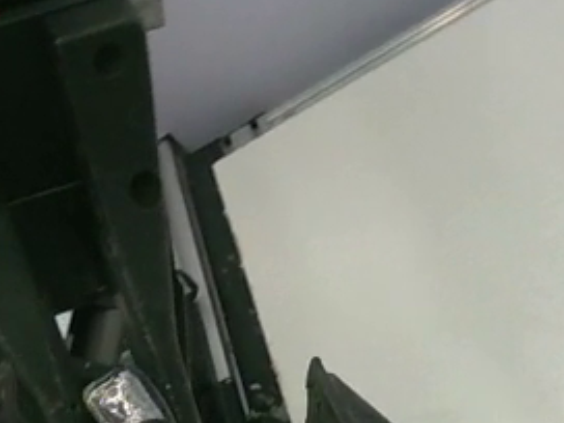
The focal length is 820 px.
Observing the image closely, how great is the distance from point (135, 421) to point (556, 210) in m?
0.45

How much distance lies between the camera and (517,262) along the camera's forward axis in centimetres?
56.2

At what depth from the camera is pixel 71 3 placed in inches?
7.31

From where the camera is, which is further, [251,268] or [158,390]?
[251,268]

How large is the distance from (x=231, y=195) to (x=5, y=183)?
20.32 inches

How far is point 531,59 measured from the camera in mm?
654

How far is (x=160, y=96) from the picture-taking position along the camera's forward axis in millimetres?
761

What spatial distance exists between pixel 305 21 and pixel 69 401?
600 mm

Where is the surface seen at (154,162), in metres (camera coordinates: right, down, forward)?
(-0.031, -0.012, 0.197)

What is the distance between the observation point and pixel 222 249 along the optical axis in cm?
69.2

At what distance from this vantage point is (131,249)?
0.20m

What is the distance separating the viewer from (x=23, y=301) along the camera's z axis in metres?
0.19

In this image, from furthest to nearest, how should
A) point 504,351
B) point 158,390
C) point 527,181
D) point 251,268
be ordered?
point 251,268
point 527,181
point 504,351
point 158,390

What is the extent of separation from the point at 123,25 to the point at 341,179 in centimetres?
49.9

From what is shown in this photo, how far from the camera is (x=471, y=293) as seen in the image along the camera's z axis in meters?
0.56

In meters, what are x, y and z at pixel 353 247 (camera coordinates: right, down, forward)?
(0.053, 0.029, 0.631)

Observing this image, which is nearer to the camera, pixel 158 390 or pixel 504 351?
pixel 158 390

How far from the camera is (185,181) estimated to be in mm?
764

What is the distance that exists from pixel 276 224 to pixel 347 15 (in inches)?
8.24

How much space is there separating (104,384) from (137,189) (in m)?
0.05

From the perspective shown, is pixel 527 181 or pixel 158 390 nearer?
pixel 158 390

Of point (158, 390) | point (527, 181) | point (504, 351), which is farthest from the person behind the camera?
point (527, 181)

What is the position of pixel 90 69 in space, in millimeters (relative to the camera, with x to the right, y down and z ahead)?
(-43, -32, 183)
